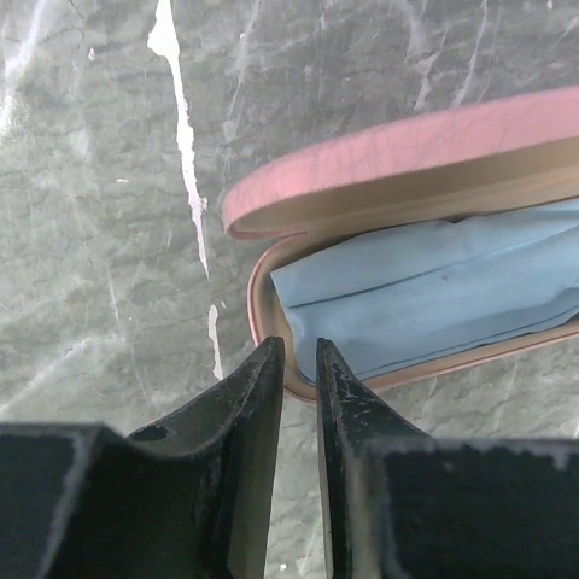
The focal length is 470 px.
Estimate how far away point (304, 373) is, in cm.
18.0
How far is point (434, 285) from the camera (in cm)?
17.9
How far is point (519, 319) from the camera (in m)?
0.184
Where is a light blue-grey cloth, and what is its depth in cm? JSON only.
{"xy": [404, 296], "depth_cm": 17.9}
